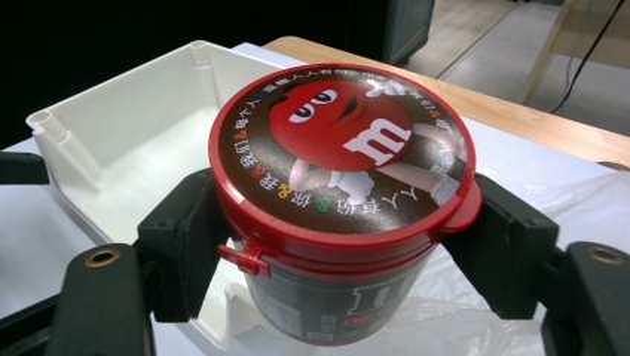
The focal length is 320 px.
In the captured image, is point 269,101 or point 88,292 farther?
point 269,101

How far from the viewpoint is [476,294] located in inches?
9.07

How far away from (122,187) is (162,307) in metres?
0.298

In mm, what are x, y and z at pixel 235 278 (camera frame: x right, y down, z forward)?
(-61, 77, 248)

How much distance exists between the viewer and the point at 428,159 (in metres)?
0.077

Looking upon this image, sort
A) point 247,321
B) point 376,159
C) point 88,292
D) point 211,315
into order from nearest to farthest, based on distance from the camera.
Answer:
point 88,292 → point 376,159 → point 247,321 → point 211,315

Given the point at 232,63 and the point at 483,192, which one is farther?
the point at 232,63

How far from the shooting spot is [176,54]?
35.5 cm

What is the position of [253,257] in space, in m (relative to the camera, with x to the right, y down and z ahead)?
(-0.014, 0.018, 0.073)

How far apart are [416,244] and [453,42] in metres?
2.391

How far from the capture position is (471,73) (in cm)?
181.4

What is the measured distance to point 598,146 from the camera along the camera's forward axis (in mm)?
369

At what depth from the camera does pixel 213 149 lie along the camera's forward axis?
79 mm

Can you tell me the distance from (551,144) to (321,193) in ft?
1.354

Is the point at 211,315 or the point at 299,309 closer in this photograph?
the point at 299,309

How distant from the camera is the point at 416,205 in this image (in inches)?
2.71

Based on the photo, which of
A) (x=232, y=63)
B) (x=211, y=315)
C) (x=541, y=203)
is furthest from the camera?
(x=232, y=63)

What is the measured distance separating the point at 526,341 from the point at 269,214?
22.3 cm

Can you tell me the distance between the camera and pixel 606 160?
1.151ft

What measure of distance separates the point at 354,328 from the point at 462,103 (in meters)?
0.424

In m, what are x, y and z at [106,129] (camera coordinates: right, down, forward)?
(-0.211, -0.048, 0.325)

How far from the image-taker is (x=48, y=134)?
0.901ft

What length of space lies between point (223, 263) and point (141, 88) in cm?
21.2
